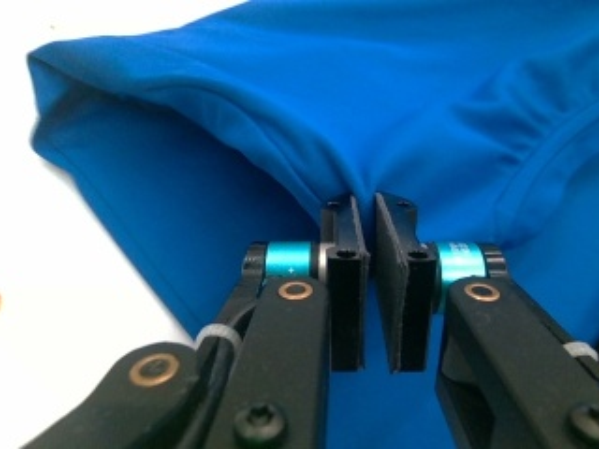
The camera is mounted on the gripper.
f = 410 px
> 9.5 cm — is point (x=6, y=362) closer than that to the camera?
no
> the depth at point (x=195, y=165) (centimetres)? Round it.
17 cm
> What is the distance between the camera and point (x=341, y=421) (centimetres)? Round it.
11 cm
> Would you say point (x=530, y=285) is behind point (x=259, y=309), depth-wise, from the camera's view?
yes
> How much greater is the camera distance to point (x=517, y=79) than to point (x=414, y=354) (centimetres)? Round it.
9 cm
> I need the actual distance from point (x=6, y=362) to point (x=341, y=421), not the on-screen one. (in centimetres) Round it.
11 cm
> Kindly provide the distance between point (x=517, y=79) and point (x=414, y=354). (in centimetres) Round it.
15 cm
